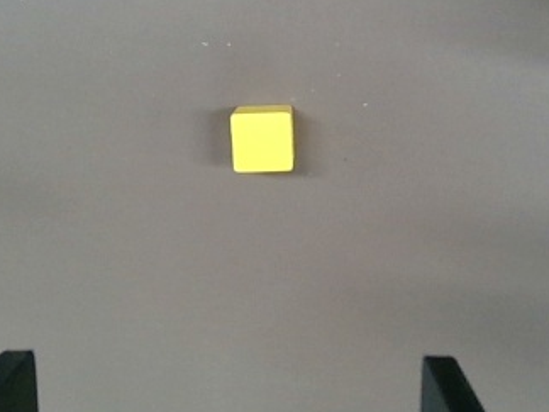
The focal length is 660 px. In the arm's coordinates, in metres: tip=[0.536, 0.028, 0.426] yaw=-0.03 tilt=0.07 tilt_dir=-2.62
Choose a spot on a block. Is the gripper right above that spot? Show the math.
Block: pixel (260, 139)
Going straight down, the gripper lands at: (286, 135)
Error right in the picture ≈ -0.022 m
Error up in the picture ≈ -0.003 m
Picture right, in the arm's axes = (cos(yaw), sin(yaw)) = (cos(-0.03), sin(-0.03)) = (1.000, -0.030)
Picture up, in the arm's axes = (-sin(yaw), cos(yaw)) = (0.030, 1.000)
Move = error right · picture right + error up · picture up = -0.022 · (1.000, -0.030) + (-0.003) · (0.030, 1.000) = (-0.022, -0.002) m
Target = tip + move = (0.536, 0.028) + (-0.022, -0.002) = (0.514, 0.026) m
Distance to move = √((-0.022)² + (-0.002)²) = 0.022 m
Lined up (within 0.02 m)? 0.022 ≥ 0.02, so no
